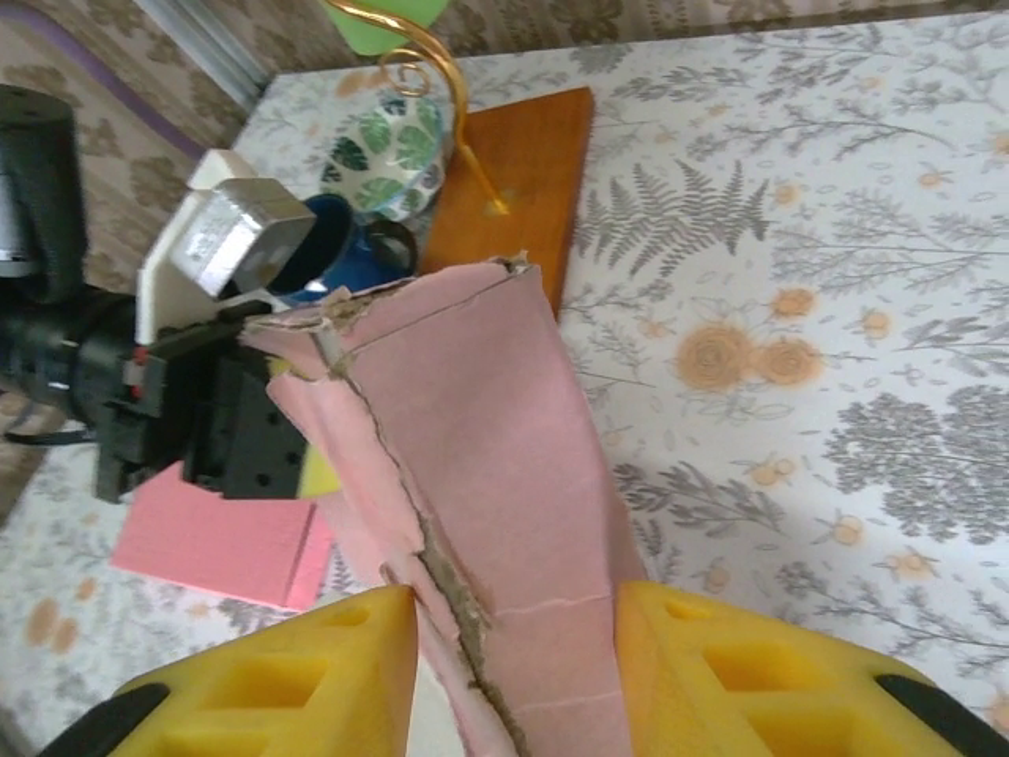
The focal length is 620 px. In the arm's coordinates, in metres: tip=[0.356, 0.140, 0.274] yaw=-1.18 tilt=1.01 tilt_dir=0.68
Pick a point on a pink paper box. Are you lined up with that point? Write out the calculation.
Pink paper box: at (435, 390)
Where the gripper would land if it went straight down: (516, 612)
Offset right in the image: about 0.000 m
Offset up in the image: about 0.026 m
Image right, in the arm's axes = (cos(yaw), sin(yaw)) = (cos(-1.18), sin(-1.18)) = (0.381, -0.925)
Image up, in the arm's axes = (-sin(yaw), cos(yaw)) = (0.925, 0.381)
Move = offset right * image right + offset up * image up = 0.000 * (0.381, -0.925) + 0.026 * (0.925, 0.381) = (0.024, 0.010) m
Target = tip + move = (0.356, 0.140) + (0.024, 0.010) = (0.380, 0.150) m
Distance to move = sqrt(0.024^2 + 0.010^2) = 0.026 m
Lined up (within 0.02 m)? 0.026 >= 0.02, so no
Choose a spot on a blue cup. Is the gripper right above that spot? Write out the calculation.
Blue cup: at (352, 253)
Where the gripper would land if it went straight down: (516, 612)
Offset right in the image: about -0.198 m
Offset up in the image: about 0.275 m
Image right, in the arm's axes = (cos(yaw), sin(yaw)) = (cos(-1.18), sin(-1.18)) = (0.381, -0.925)
Image up, in the arm's axes = (-sin(yaw), cos(yaw)) = (0.925, 0.381)
Move = offset right * image right + offset up * image up = -0.198 * (0.381, -0.925) + 0.275 * (0.925, 0.381) = (0.179, 0.288) m
Target = tip + move = (0.356, 0.140) + (0.179, 0.288) = (0.535, 0.428) m
Distance to move = sqrt(0.179^2 + 0.288^2) = 0.339 m
Lined up (within 0.02 m)? 0.339 >= 0.02, so no
